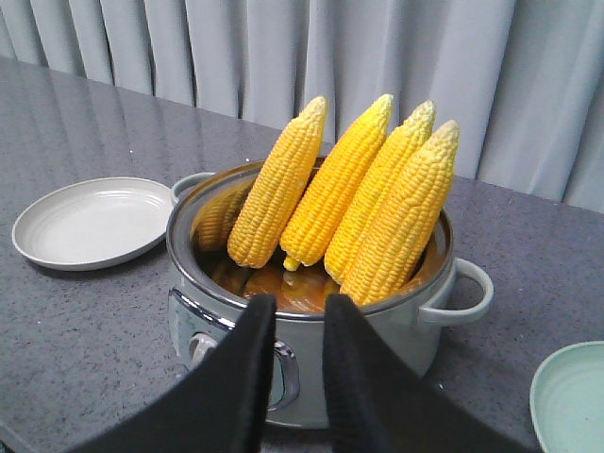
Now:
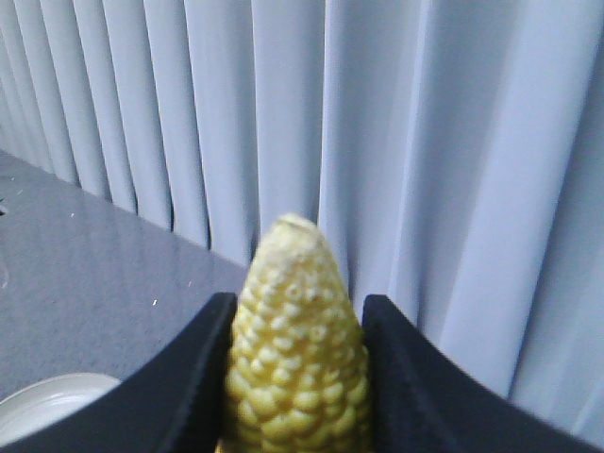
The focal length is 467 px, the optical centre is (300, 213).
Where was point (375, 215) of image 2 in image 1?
[360, 39]
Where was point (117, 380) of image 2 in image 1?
[146, 182]
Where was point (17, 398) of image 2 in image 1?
[57, 196]
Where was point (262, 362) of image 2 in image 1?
out of view
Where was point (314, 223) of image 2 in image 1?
[302, 59]
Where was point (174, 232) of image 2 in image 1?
[157, 96]
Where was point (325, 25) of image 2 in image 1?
out of view
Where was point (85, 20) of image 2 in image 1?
out of view
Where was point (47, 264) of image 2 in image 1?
[39, 121]
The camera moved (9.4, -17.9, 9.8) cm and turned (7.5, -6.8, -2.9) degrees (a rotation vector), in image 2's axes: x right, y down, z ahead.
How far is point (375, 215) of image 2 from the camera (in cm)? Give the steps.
Match in image 1: (360, 39)
Lens distortion: small
Without the rotation = (360, 39) rotated by (-7.5, 6.8, 2.9) degrees = (421, 107)
Disparity in y = 107 - 215 = -108 px
Pixels from centre = 107 - 213 = -106 px
Depth = (focal length × move down - pixels from centre × move ahead) / disparity = (467 × (-17.9) - (-106) × 9.8) / (-108) = (-8359.3 - (-1038.8)) / (-108) = -7320.5 / (-108) = 67.8 cm
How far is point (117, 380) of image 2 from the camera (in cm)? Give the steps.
Match in image 1: (146, 182)
Lens distortion: small
Without the rotation = (146, 182) rotated by (-7.5, 6.8, 2.9) degrees = (206, 237)
Disparity in y = 237 - 380 = -143 px
Pixels from centre = 237 - 213 = 24 px
Depth = (focal length × move down - pixels from centre × move ahead) / disparity = (467 × (-17.9) - 24 × 9.8) / (-143) = (-8359.3 - 235.2) / (-143) = -8594.5 / (-143) = 60.1 cm
